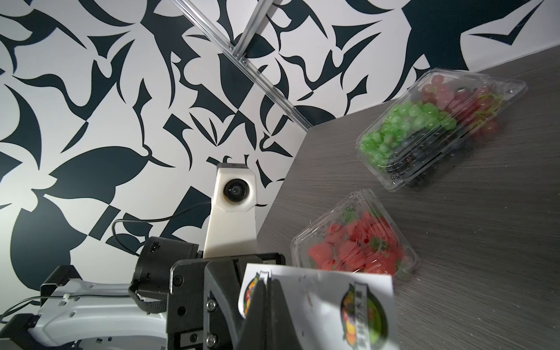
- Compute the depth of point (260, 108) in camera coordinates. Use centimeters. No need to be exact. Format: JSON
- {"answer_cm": 81}
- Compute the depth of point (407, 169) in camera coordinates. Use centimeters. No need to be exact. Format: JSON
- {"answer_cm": 33}
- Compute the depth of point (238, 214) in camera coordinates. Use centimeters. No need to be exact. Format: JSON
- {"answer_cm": 17}
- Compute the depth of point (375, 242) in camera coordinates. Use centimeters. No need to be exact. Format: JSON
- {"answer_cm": 30}
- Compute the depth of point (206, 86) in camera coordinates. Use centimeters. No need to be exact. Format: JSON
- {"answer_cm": 71}
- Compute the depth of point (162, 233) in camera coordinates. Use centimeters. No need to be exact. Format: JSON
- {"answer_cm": 65}
